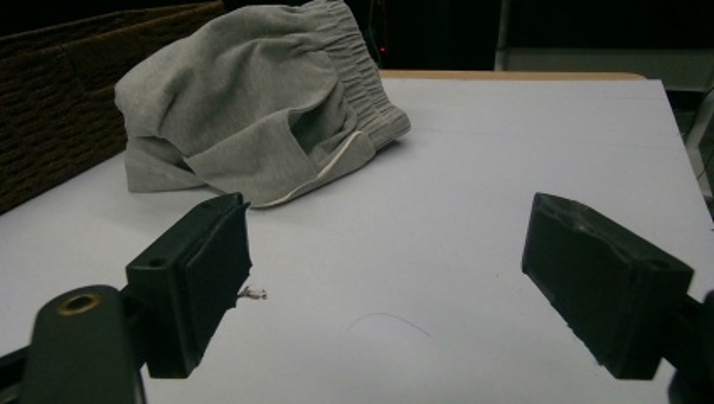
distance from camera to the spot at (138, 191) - 13 inches.
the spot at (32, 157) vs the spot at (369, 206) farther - The spot at (32, 157).
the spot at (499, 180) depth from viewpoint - 11 inches.
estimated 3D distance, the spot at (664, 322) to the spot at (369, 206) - 8 inches.
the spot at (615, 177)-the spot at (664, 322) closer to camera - The spot at (664, 322).
